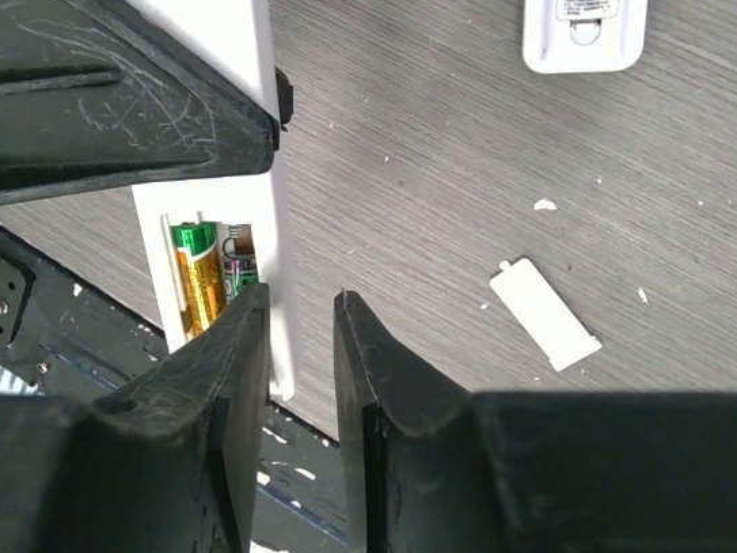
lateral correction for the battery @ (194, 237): left by 2.6 cm
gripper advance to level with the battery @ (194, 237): 1.0 cm
